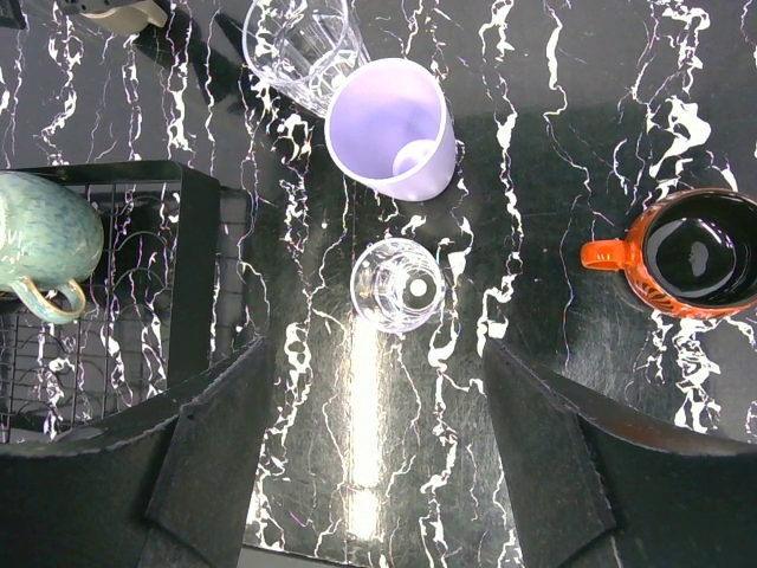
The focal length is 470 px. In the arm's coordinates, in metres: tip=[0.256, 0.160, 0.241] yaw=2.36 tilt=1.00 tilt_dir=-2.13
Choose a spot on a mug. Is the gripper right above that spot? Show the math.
Mug: pixel (51, 230)
Spot straight below the gripper: (479, 337)
Error right in the picture ≈ -0.345 m
Error up in the picture ≈ 0.095 m
Picture right, in the arm's axes = (cos(yaw), sin(yaw)) = (cos(2.36), sin(2.36)) = (-0.710, 0.704)
Picture up, in the arm's axes = (-sin(yaw), cos(yaw)) = (-0.704, -0.710)
Move = error right × picture right + error up × picture up = -0.345 × (-0.710, 0.704) + 0.095 × (-0.704, -0.710) = (0.178, -0.310) m
New position = tip + move = (0.256, 0.160) + (0.178, -0.310) = (0.434, -0.150) m
Length of the move = √(0.178² + (-0.310)²) = 0.357 m
Lined up (within 0.02 m)? 0.357 ≥ 0.02, so no
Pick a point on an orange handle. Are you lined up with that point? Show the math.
Orange handle: pixel (600, 255)
Spot straight below the gripper: (479, 337)
Error right in the picture ≈ 0.085 m
Error up in the picture ≈ 0.052 m
Picture right, in the arm's axes = (cos(yaw), sin(yaw)) = (cos(2.36), sin(2.36)) = (-0.710, 0.704)
Picture up, in the arm's axes = (-sin(yaw), cos(yaw)) = (-0.704, -0.710)
Move = error right × picture right + error up × picture up = 0.085 × (-0.710, 0.704) + 0.052 × (-0.704, -0.710) = (-0.097, 0.023) m
New position = tip + move = (0.256, 0.160) + (-0.097, 0.023) = (0.159, 0.183) m
Length of the move = √((-0.097)² + 0.023²) = 0.100 m
Lined up (within 0.02 m)? 0.100 ≥ 0.02, so no
